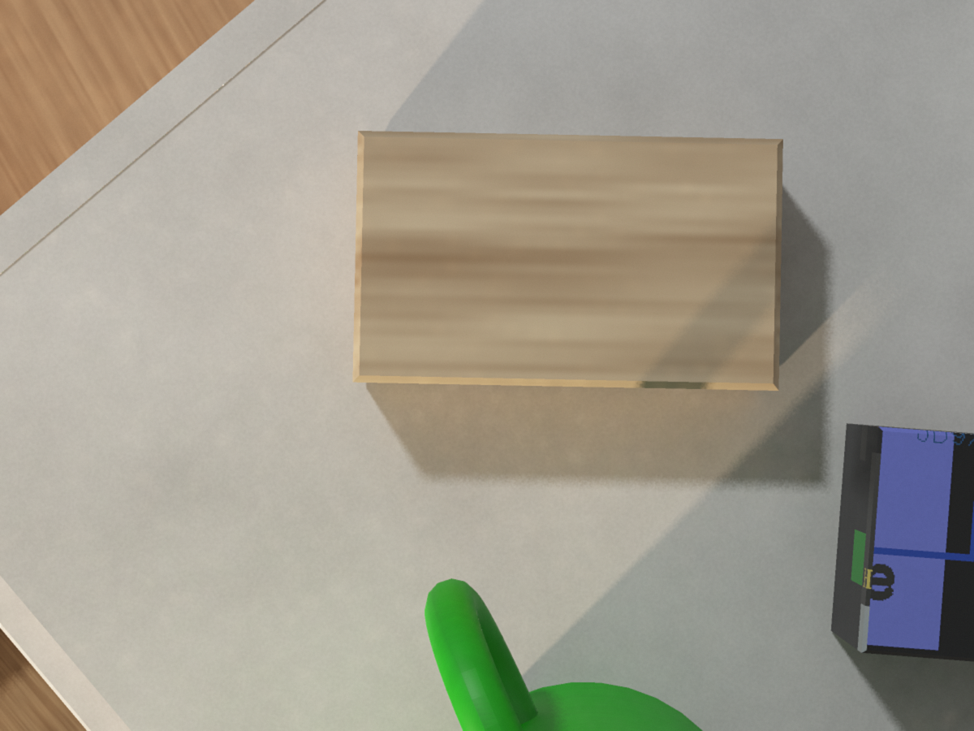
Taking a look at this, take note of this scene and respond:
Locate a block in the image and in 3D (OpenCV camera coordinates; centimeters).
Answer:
[567,260], at (1.7, -2.2, 34.7)

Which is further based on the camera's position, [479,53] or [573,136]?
[479,53]

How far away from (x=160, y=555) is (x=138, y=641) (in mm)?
20

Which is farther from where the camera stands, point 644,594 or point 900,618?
point 644,594

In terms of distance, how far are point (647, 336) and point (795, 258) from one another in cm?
5.1

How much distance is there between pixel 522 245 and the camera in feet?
1.139

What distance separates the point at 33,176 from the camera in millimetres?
831

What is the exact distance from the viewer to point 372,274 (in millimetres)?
347

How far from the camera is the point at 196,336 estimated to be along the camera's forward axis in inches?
14.81

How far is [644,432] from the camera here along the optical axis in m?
0.376

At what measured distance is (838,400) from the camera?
14.80 inches

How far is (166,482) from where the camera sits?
14.79 inches

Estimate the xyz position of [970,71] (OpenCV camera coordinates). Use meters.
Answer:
(0.112, -0.068, 0.377)

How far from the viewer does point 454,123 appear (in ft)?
1.236

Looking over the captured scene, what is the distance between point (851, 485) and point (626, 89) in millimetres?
104

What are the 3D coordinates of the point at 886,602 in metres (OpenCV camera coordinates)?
(0.084, 0.050, 0.343)

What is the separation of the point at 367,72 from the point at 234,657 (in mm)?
138
